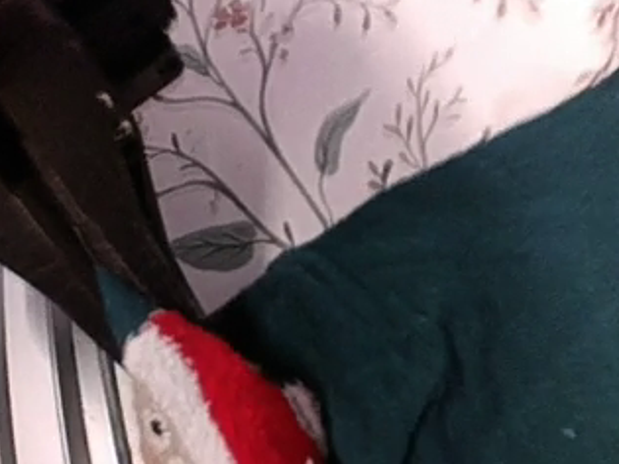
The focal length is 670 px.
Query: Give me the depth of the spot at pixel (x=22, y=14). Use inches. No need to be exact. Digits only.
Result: 5
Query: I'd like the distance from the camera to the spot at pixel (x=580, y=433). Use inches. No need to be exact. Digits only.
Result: 5
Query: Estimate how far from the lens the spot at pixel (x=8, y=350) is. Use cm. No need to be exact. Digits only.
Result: 20
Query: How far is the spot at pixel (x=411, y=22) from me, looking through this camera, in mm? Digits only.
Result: 193
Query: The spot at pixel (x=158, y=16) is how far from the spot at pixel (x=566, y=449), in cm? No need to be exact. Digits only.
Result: 15
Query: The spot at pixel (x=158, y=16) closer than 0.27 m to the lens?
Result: yes
